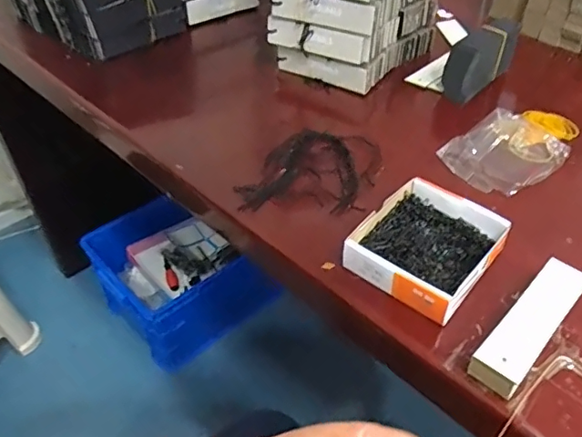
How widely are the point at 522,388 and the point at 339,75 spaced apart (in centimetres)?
42.1

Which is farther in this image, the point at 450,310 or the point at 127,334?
the point at 127,334

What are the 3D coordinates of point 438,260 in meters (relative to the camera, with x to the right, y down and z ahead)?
(0.125, 0.035, 0.423)

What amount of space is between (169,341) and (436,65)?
2.688ft

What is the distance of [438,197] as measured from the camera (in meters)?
0.458

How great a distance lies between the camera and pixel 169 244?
1.233 metres

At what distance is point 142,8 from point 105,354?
858 mm

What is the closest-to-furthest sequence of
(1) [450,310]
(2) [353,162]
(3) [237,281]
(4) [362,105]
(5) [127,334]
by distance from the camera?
(1) [450,310] < (2) [353,162] < (4) [362,105] < (3) [237,281] < (5) [127,334]

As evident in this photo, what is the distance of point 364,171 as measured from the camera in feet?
1.699

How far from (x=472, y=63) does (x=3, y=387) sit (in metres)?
1.174

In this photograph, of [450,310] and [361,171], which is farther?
[361,171]

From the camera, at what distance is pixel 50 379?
1227mm

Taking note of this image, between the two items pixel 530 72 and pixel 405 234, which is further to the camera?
pixel 530 72

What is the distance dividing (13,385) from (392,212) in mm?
1089

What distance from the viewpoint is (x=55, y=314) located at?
4.293 ft

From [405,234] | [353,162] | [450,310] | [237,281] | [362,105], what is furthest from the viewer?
[237,281]

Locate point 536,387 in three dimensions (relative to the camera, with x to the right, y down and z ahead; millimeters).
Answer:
(172, 117, 344)

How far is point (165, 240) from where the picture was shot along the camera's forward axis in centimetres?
123.1

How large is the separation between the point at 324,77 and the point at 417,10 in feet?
0.526

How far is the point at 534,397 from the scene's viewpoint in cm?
34.0

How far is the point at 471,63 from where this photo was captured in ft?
1.939

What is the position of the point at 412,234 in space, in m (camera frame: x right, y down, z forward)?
(0.106, 0.014, 0.436)

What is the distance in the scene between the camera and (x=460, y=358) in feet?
1.198
